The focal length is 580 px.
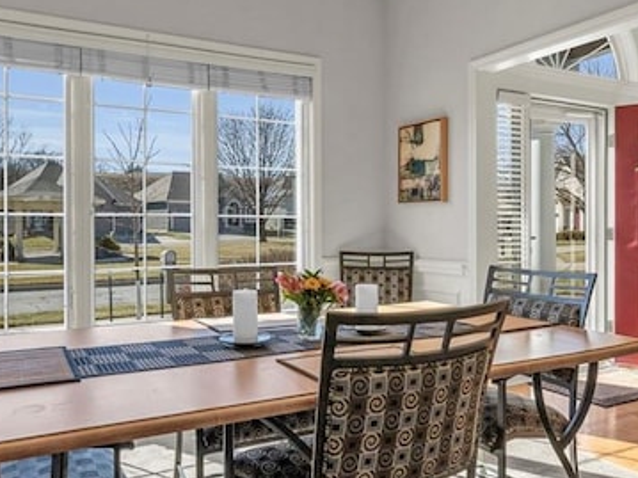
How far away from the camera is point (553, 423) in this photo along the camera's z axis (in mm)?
2241

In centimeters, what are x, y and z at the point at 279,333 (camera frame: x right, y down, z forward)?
(-16, 36, 228)

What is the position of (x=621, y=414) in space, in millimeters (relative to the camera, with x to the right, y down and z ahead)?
(1829, 1064, 3710)

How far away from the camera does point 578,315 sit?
2.42m

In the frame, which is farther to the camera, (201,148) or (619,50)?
(619,50)

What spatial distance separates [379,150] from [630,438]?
2.53m

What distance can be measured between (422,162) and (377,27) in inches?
47.2

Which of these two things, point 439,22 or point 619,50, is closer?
point 439,22

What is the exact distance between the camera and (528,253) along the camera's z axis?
15.1 ft

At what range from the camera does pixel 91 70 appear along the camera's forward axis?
3.46m

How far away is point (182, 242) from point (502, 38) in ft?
8.09

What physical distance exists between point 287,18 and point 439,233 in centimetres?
190

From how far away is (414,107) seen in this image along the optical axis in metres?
4.38

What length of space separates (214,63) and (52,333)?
231 cm

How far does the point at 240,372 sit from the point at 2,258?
2328 millimetres

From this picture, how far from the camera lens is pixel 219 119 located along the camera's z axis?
4010 millimetres

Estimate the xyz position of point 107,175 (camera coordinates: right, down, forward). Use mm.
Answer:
(-1349, -409, 3616)

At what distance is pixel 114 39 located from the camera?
3512 millimetres

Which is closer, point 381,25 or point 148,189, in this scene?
point 148,189

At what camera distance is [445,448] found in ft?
4.99

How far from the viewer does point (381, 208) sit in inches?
183
